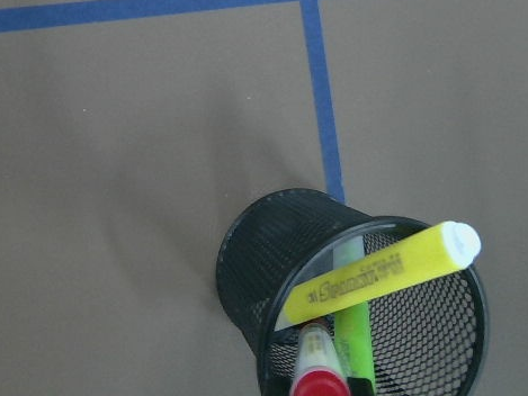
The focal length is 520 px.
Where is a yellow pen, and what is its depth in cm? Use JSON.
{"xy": [445, 249], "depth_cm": 17.2}
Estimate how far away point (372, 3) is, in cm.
28.4
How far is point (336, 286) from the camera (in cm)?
20.7
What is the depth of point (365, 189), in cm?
28.8
